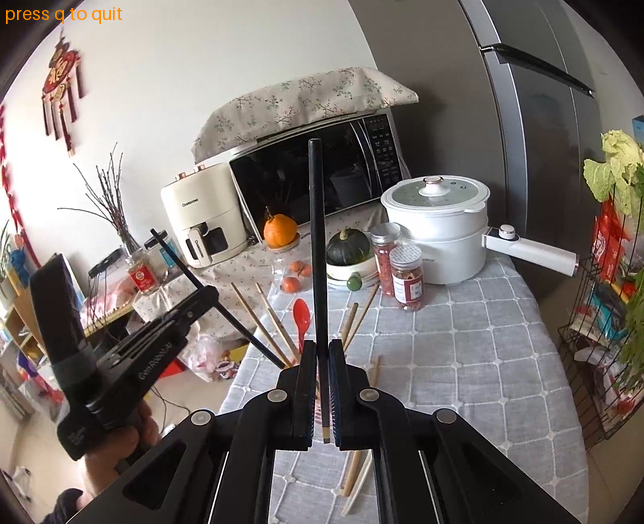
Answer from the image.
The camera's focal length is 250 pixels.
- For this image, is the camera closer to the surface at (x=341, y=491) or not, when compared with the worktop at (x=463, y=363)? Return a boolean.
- True
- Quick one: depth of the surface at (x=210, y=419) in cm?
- About 6.5 cm
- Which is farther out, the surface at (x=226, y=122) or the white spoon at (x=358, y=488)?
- The surface at (x=226, y=122)
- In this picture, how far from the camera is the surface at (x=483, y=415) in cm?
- About 25.1 cm
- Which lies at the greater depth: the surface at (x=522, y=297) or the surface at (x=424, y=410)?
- The surface at (x=522, y=297)
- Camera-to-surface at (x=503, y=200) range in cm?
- About 48.8 cm
